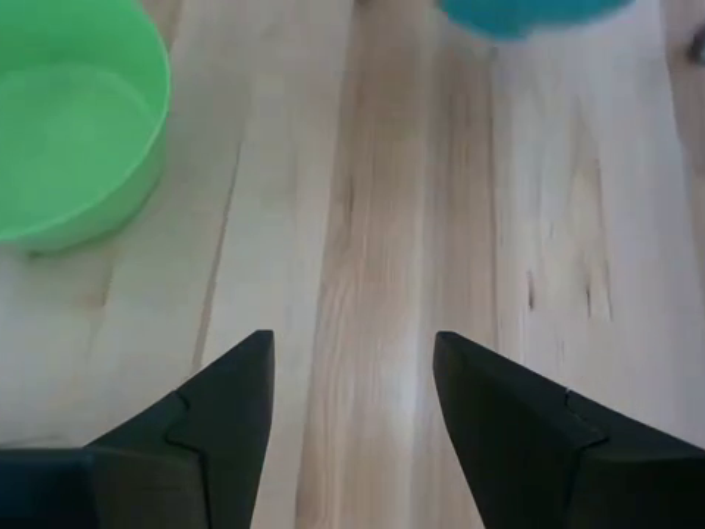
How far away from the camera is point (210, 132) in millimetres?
220

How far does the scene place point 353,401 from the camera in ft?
0.625

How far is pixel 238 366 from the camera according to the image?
83 mm

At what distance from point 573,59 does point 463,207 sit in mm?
114

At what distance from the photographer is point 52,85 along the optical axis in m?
0.210

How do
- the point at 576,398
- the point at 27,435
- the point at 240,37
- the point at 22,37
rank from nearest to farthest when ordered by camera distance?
1. the point at 576,398
2. the point at 27,435
3. the point at 22,37
4. the point at 240,37

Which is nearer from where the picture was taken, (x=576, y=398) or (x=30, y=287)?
(x=576, y=398)

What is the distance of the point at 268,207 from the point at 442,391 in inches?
5.26

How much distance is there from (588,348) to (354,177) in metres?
0.127

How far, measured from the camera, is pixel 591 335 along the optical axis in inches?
8.48

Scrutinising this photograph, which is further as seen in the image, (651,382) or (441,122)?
(441,122)

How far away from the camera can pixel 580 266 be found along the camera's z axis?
0.740 ft

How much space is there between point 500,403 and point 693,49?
0.960 ft

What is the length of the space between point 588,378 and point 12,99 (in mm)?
284

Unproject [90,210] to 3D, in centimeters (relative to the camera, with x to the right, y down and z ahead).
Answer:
(-9.0, -1.8, 15.5)

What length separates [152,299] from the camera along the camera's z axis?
19.0 cm

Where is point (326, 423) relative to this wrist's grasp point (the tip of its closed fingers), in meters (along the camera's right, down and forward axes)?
(-0.011, 0.043, 0.077)

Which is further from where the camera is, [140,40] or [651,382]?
[651,382]

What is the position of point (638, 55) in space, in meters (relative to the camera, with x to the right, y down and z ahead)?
(0.155, -0.114, 0.274)

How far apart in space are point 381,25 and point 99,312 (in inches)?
7.89

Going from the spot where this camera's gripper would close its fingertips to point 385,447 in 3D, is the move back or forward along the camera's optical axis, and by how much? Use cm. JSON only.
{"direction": "forward", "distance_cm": 7.7}

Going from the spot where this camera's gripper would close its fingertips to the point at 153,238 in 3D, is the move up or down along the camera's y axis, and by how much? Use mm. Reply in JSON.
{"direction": "up", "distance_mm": 31}

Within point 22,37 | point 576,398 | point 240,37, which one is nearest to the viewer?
point 576,398

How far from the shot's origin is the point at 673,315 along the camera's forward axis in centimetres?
22.5

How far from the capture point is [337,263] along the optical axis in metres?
0.208

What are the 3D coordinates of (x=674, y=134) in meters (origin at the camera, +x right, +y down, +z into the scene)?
(0.164, -0.067, 0.259)

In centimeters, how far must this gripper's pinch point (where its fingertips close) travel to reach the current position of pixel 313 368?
8.7
